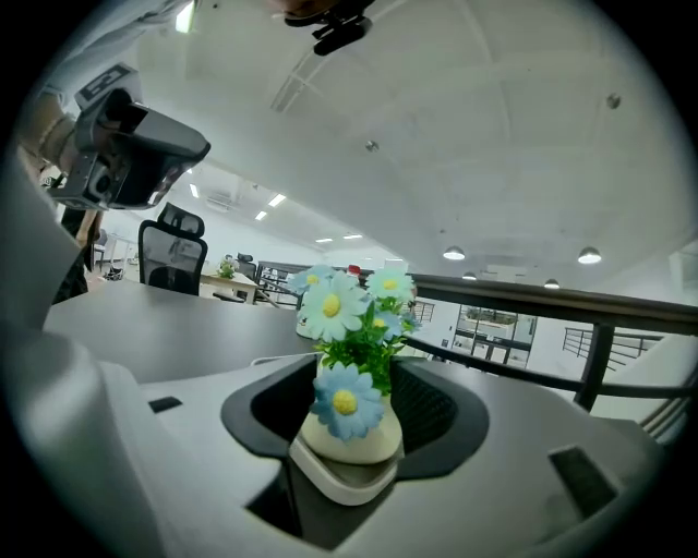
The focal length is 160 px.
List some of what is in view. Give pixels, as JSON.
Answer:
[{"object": "cream pot", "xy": [349, 436]}]

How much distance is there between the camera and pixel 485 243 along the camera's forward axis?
4.501 metres

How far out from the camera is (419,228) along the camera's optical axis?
4.815 meters

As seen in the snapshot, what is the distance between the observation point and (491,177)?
2.383 m

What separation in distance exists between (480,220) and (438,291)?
15.773ft

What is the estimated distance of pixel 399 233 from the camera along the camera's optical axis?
434.1 cm

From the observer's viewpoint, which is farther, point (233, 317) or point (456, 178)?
point (456, 178)

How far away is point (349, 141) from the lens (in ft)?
8.704

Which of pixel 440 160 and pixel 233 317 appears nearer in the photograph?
pixel 233 317

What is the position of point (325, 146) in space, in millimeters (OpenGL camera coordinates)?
(-435, 2377, -2556)

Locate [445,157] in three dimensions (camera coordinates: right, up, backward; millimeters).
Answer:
(1796, 2228, -2443)

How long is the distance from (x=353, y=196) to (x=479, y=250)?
16.141 ft

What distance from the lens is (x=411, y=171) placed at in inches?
120.35

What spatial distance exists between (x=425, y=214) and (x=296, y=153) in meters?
3.631

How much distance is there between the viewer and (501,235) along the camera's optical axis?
12.568ft

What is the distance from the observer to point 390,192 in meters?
3.746

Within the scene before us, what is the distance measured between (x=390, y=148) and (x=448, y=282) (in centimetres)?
329.7

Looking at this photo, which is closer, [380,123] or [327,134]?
[380,123]
